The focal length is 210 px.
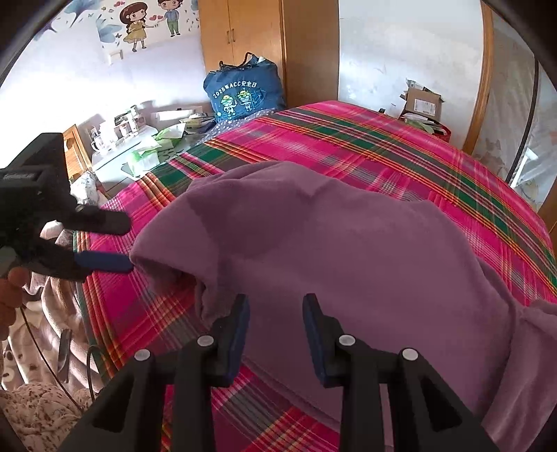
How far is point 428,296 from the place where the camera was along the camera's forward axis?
0.139 m

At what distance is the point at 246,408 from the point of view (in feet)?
0.360

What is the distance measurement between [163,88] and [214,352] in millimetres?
1765

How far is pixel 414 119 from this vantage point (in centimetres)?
82.3

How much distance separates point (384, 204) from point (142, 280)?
25.8cm

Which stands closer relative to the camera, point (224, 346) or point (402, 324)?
point (224, 346)

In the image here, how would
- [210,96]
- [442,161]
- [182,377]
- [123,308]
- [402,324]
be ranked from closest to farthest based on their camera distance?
[182,377] → [402,324] → [123,308] → [442,161] → [210,96]

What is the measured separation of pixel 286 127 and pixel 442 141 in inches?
16.00

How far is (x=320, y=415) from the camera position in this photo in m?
0.103

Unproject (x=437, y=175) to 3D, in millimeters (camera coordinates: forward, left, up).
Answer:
(265, -266, 114)

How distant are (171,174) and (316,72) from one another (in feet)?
4.056

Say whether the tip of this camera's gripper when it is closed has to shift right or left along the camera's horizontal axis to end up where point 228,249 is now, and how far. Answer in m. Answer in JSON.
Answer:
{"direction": "left", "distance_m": 0.040}

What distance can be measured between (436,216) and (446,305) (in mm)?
107

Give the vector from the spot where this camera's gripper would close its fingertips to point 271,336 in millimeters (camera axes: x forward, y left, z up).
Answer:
(10, 4, -28)

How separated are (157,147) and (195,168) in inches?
17.51

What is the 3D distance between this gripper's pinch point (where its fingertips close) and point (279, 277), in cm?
3.3

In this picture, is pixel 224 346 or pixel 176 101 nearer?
pixel 224 346

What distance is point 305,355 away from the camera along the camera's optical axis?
0.128m

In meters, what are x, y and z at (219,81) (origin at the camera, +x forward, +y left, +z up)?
(0.603, 0.209, 0.607)

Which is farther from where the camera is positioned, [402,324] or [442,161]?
[442,161]

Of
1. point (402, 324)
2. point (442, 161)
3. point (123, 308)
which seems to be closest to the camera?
point (402, 324)

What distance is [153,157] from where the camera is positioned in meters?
0.566

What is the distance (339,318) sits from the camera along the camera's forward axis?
0.138m

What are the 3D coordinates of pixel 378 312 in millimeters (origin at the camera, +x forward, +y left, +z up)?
(138, -75, -49)

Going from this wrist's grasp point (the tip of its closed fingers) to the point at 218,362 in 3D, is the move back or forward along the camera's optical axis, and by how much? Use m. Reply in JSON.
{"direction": "back", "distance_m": 0.062}

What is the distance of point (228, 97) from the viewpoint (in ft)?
2.122

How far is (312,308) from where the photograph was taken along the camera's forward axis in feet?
0.328
